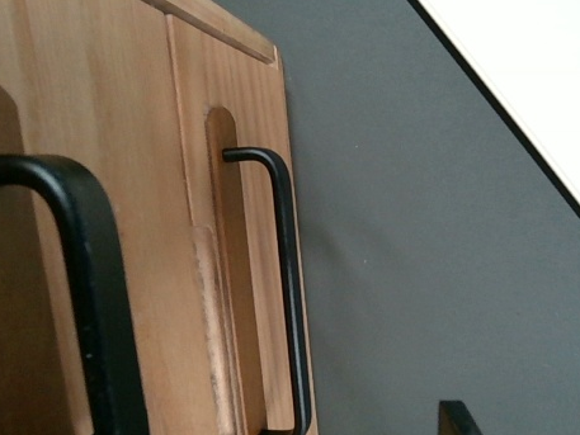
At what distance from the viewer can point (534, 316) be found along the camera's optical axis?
0.346 meters

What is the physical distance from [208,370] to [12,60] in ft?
0.513

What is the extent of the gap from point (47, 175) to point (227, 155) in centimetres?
14.7

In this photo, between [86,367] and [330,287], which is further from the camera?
[330,287]

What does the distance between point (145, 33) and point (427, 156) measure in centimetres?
22.0

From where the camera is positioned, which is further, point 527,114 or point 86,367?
point 527,114

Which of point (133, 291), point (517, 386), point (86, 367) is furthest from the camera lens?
point (517, 386)

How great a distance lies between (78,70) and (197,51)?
90mm

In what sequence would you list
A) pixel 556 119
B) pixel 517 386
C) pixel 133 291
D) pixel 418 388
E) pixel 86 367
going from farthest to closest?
pixel 418 388
pixel 517 386
pixel 556 119
pixel 133 291
pixel 86 367

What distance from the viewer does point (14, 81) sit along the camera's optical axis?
142mm

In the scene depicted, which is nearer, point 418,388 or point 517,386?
point 517,386

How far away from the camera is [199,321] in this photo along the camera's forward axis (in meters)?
0.232

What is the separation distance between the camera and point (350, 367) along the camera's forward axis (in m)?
0.395

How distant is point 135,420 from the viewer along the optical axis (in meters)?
0.129

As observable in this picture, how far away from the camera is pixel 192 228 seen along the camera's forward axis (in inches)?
9.12

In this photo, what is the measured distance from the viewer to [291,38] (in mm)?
374

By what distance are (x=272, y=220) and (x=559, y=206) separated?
0.201 meters

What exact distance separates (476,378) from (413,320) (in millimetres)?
67

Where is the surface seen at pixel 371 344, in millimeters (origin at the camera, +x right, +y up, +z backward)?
(66, -103, -388)

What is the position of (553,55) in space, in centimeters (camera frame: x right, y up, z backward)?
(17.6, 10.9, -32.0)

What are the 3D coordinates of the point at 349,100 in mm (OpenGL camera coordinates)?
(45, 87, -367)

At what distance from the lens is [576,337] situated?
33.9 centimetres

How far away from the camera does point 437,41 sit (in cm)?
34.3
